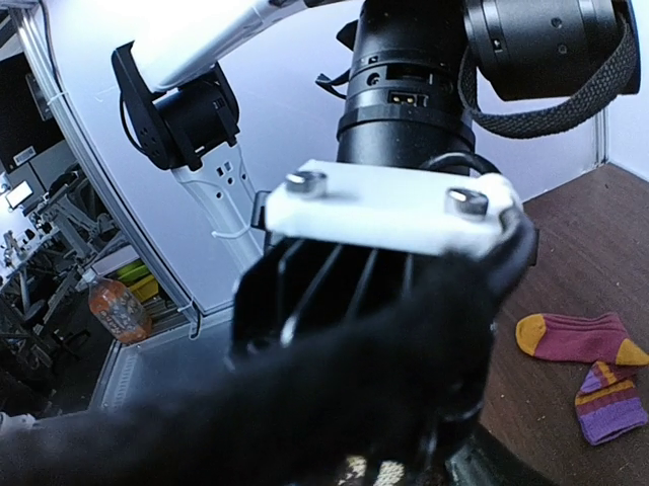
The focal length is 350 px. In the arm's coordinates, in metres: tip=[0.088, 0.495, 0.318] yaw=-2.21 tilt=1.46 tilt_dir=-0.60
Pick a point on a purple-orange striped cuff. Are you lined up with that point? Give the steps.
Purple-orange striped cuff: pixel (608, 405)
Where the gripper would land if lowered vertically: below the image
Error right in the image ≈ 0.217 m
Error up in the image ≈ 0.082 m
Image right, in the arm's axes = (cos(yaw), sin(yaw)) = (cos(-2.21), sin(-2.21)) = (-0.597, -0.803)
Image up, in the arm's axes = (-sin(yaw), cos(yaw)) = (0.803, -0.597)
Move = error right × image right + error up × image up = 0.217 × (-0.597, -0.803) + 0.082 × (0.803, -0.597) = (-0.064, -0.223) m
Target = tip + move = (0.088, 0.495) + (-0.064, -0.223) = (0.024, 0.272) m
Distance to move = √((-0.064)² + (-0.223)²) = 0.232 m
Lined up (within 0.02 m)? 0.232 ≥ 0.02, so no
